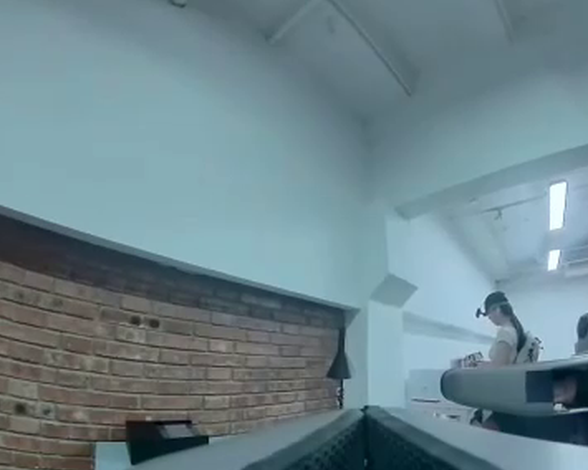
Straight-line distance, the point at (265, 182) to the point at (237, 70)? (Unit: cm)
72.5
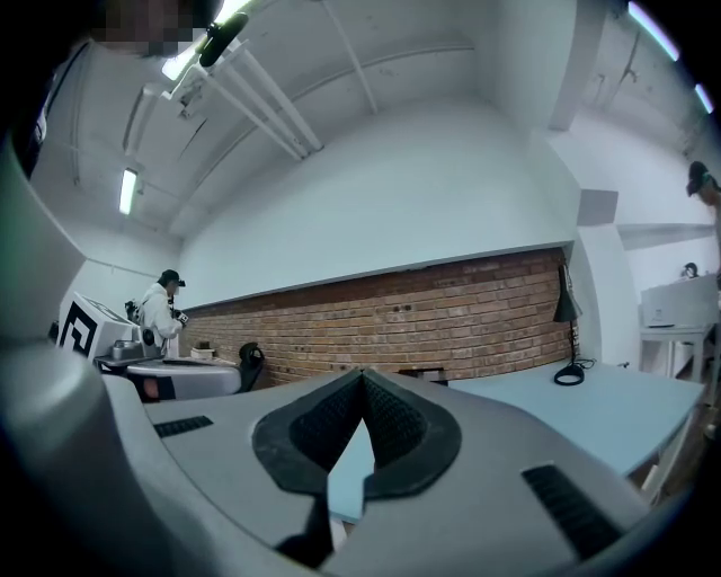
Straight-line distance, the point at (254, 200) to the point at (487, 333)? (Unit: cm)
248.6
